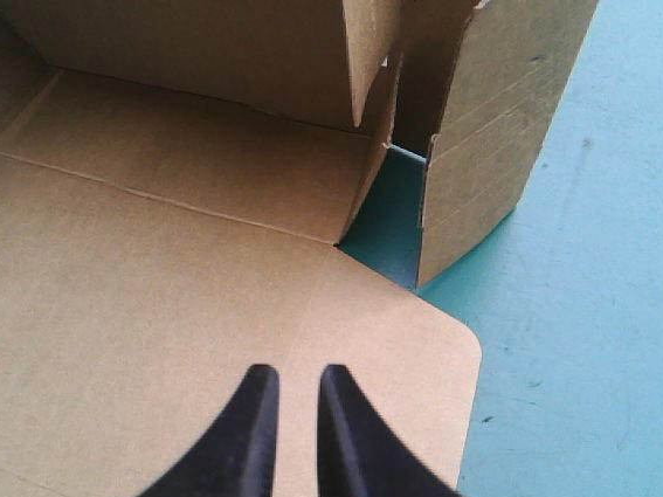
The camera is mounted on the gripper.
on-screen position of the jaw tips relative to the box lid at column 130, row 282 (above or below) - Below.
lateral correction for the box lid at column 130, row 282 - Left.
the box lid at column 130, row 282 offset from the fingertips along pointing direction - 9 inches.
